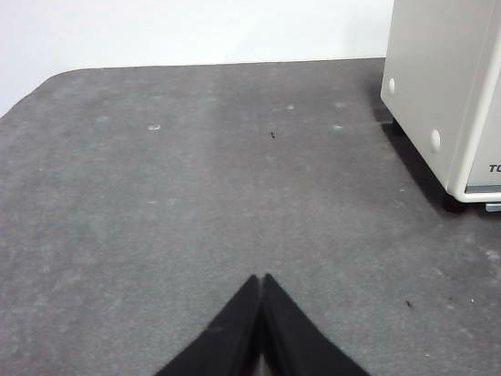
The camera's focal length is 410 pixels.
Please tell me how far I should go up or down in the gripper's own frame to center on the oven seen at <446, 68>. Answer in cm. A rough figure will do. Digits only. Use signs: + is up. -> 4
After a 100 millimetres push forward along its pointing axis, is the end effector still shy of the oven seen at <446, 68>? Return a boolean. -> True
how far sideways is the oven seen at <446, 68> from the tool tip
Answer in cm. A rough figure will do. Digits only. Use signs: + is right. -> 14
